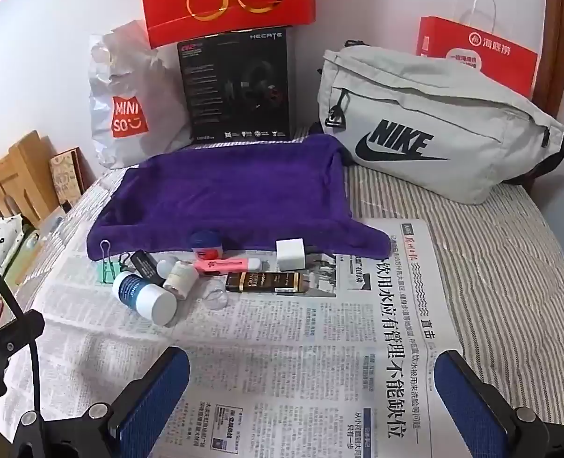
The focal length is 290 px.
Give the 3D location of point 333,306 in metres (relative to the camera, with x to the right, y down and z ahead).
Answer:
(0.049, 0.075, 0.267)

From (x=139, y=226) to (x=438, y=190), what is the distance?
0.426 metres

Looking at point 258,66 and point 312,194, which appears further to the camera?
point 258,66

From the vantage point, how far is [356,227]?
0.298 m

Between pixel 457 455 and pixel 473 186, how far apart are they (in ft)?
1.162

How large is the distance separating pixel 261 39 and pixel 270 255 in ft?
1.256

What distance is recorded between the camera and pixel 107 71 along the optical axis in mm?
381

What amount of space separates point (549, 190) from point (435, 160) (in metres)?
0.386

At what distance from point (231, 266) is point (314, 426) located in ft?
0.602

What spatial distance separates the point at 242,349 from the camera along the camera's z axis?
0.238 metres

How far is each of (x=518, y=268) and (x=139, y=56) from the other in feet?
2.259

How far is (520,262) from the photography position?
0.282 metres

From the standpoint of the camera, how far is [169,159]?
0.491 m

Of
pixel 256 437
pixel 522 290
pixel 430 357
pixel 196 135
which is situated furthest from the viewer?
pixel 196 135

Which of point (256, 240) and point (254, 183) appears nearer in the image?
point (256, 240)

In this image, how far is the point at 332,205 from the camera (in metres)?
0.356

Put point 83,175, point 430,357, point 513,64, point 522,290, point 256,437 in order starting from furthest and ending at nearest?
point 83,175 → point 513,64 → point 522,290 → point 430,357 → point 256,437

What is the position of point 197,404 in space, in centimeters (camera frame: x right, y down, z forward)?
(-7.5, 14.2, 20.1)

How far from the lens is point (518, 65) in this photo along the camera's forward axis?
0.334 m

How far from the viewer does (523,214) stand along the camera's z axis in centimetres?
36.1

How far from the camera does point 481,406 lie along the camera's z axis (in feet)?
0.184

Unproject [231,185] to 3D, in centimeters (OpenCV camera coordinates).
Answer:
(-7.8, -6.9, 44.2)

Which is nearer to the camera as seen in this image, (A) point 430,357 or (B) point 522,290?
(A) point 430,357
